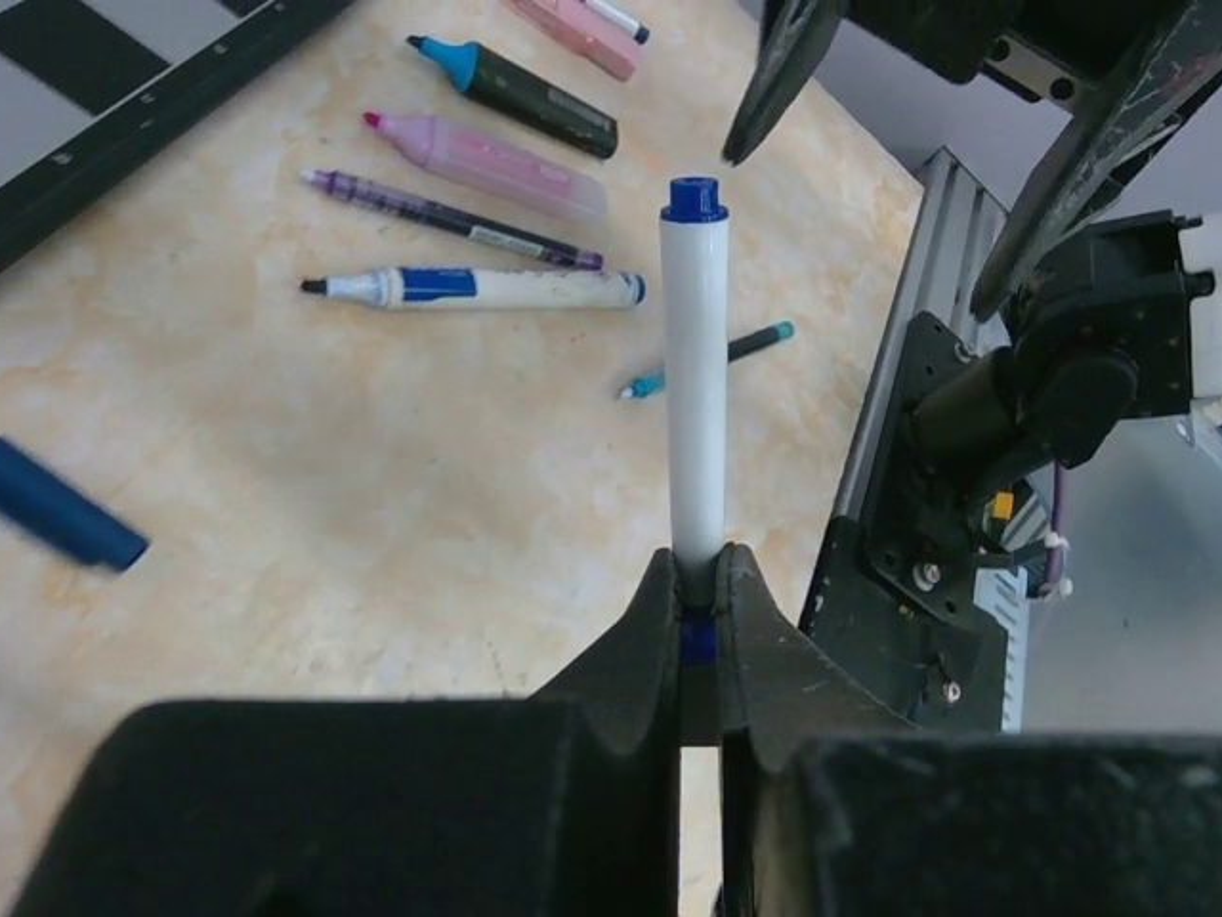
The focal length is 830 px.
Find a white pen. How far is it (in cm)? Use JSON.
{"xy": [392, 287], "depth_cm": 28.1}
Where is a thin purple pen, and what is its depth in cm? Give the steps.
Position in the image: (340, 186)
Endpoints: (302, 173), (600, 268)
Span in the image = sqrt((600 - 302)^2 + (268 - 173)^2) = 313 px
Actual span ≈ 11.7 cm
Depth = focal length * actual span / span in the image = 830 * 11.7 / 313 = 31.0 cm
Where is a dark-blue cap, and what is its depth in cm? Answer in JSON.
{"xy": [16, 486], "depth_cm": 19.7}
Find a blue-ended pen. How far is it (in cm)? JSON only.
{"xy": [785, 329], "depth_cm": 41.4}
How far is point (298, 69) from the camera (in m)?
0.31
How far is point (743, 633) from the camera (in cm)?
10.3
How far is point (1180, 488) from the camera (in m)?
0.63
